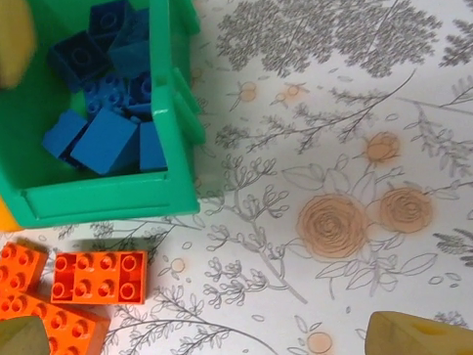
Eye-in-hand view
Query: Where would the blue brick at pixel (107, 148) land, top or bottom, once the image is given a quarter-turn counterclockwise?
Result: bottom
Query: Which answer, left or right, is the true side of the gripper where the blue brick at pixel (107, 148) sits in the camera view?
Result: left
Query: Is there more horizontal room between the green bin at pixel (46, 192) and the right edge of the photo than between it and the left edge?
Result: yes
